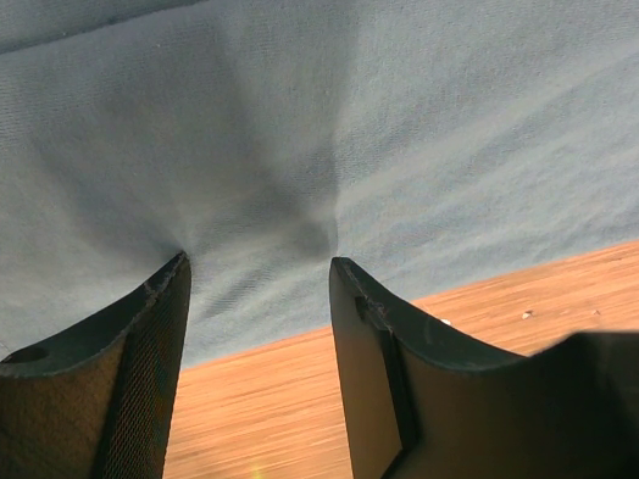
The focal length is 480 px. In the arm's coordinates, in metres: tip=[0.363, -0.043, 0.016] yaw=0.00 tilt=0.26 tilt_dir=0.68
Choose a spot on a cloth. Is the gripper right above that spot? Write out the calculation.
Cloth: at (414, 93)
Where the gripper would land: (258, 250)
Error right in the picture ≈ 0.041 m
Error up in the picture ≈ 0.053 m
Picture right, in the arm's axes = (cos(yaw), sin(yaw)) = (cos(0.00), sin(0.00)) = (1.000, 0.000)
Picture up, in the arm's axes = (-sin(yaw), cos(yaw)) = (0.000, 1.000)
Move = error right × picture right + error up × picture up = 0.041 × (1.000, 0.000) + 0.053 × (0.000, 1.000) = (0.041, 0.053) m
New position = tip + move = (0.363, -0.043) + (0.041, 0.053) = (0.404, 0.010) m
Length of the move = √(0.041² + 0.053²) = 0.067 m
Lined up (within 0.02 m)? 0.067 ≥ 0.02, so no
